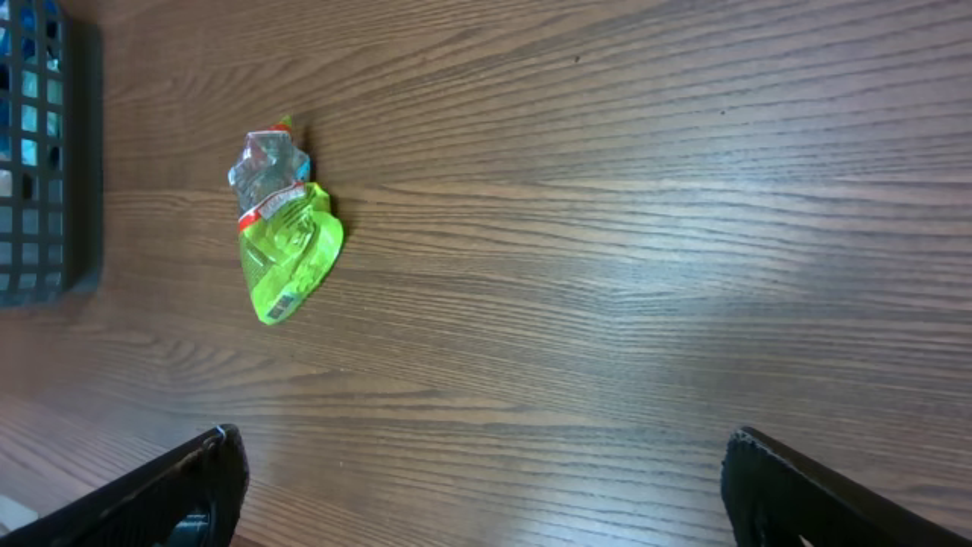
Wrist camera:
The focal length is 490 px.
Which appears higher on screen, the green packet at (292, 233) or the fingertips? the green packet at (292, 233)
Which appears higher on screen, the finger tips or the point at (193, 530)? the finger tips
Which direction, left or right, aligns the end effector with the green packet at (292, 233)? left
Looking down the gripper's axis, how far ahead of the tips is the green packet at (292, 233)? 12 in
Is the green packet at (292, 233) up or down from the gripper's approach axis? down
